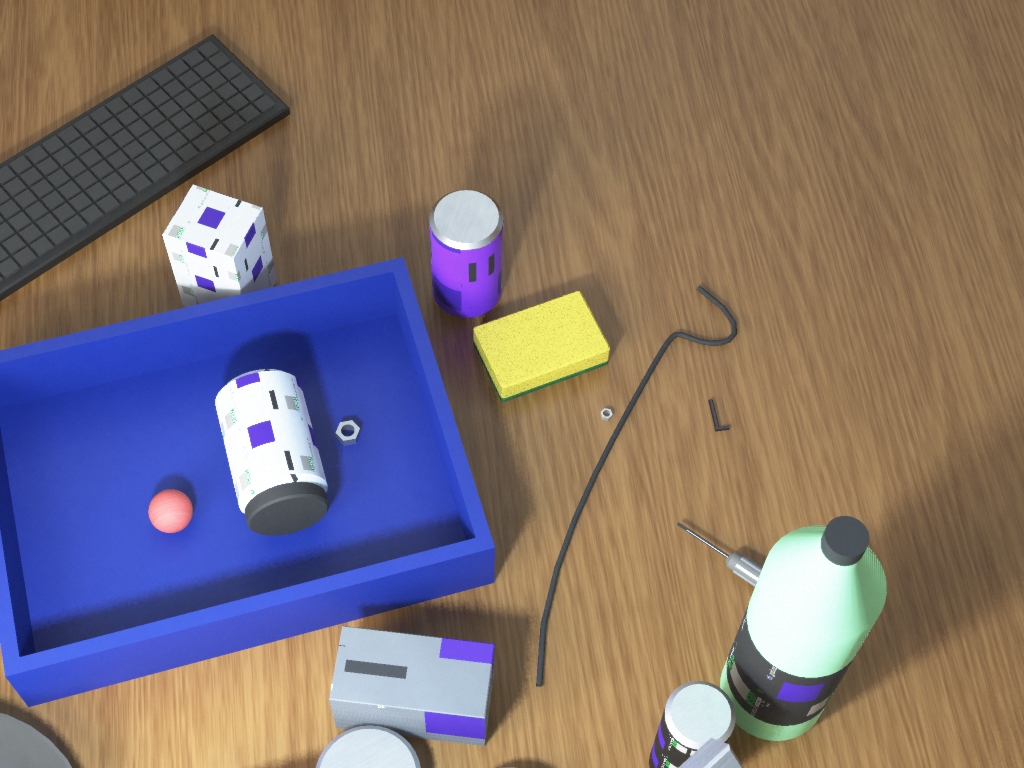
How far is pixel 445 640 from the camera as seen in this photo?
127.6cm

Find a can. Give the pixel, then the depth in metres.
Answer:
[466,253], 1.416 metres

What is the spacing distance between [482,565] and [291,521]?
17.1 centimetres

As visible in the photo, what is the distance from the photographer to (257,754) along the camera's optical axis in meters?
1.30

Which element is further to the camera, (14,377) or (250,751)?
(14,377)

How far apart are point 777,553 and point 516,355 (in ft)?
1.32

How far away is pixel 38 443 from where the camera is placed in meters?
1.44

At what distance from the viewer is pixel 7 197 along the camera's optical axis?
1.55 meters

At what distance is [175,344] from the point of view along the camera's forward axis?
1.45 metres

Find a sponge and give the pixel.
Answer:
(541, 346)

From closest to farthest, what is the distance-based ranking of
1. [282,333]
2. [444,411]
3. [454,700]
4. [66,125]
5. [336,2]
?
[454,700] → [444,411] → [282,333] → [66,125] → [336,2]

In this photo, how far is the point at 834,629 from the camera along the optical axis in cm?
111.0

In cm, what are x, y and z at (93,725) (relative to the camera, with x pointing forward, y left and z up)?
(131.2, 34.4, -28.0)

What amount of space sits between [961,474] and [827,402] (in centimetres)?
13.6

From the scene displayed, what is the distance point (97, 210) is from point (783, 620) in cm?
80.2

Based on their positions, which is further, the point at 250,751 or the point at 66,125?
the point at 66,125

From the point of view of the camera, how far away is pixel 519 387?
145.7 cm

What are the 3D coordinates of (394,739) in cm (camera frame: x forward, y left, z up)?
(127.5, 9.4, -28.4)

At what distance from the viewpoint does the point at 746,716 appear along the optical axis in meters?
1.29
